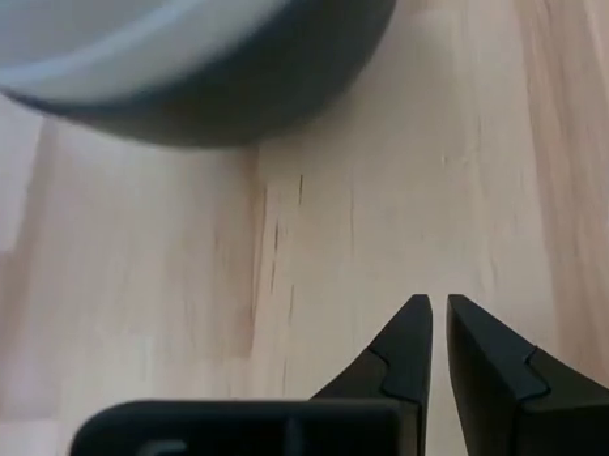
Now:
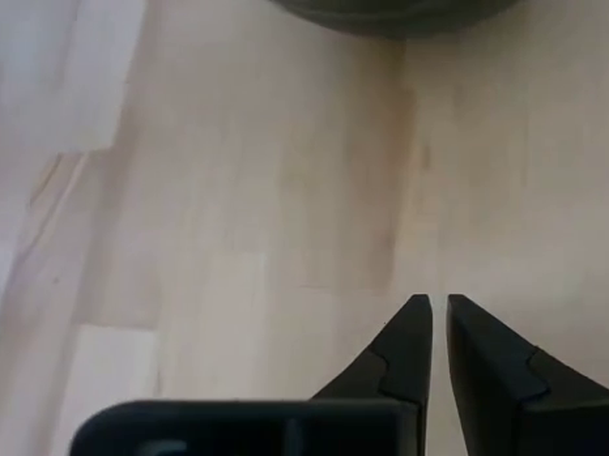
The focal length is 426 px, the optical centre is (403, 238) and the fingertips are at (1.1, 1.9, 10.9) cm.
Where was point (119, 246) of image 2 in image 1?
[21, 343]
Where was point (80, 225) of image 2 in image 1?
out of view
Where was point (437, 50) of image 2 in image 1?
[283, 146]
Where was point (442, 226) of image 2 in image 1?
[293, 293]
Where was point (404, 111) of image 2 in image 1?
[257, 199]
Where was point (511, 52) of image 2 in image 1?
[341, 141]
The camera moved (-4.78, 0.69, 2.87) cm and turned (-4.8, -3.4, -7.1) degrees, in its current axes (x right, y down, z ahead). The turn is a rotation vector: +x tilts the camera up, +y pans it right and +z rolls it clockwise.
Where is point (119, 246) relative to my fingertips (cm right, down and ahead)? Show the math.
In image 1: (21, 343)
Lens distortion: small
Corrected for the turn = (21, 343) rotated by (4.8, 3.4, 7.1) degrees = (61, 258)
Disparity in x = 61 − 119 = -58 px
Pixels from centre = 61 − 403 = -342 px
Depth = (focal length × move right − pixels from centre × move ahead) / disparity = (426 × (-4.78) − (-342) × 2.87) / (-58) = (-2036.28 − (-981.54)) / (-58) = -1054.74 / (-58) = 18.2 cm
Right of the camera ≈ -12.3 cm
Down from the camera ≈ 0.3 cm
From the fingertips = (right, down, depth) − fingertips = (-12.3, 0.3, 18.2) − (1.1, 1.9, 10.9) = (-13.4, -1.6, 7.3) cm
If I closed now, would that point be between the fingertips? no
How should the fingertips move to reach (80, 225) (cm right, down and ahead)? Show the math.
In image 1: out of view, so can't triangulate
Estimated depth ≈ 18.8 cm
Right of the camera ≈ -14.5 cm
Down from the camera ≈ -0.6 cm
From the fingertips = (right, down, depth) − fingertips = (-14.5, -0.6, 18.8) − (1.1, 1.9, 10.9) = (-15.6, -2.5, 7.9) cm
If I closed now, would that point be between the fingertips? no
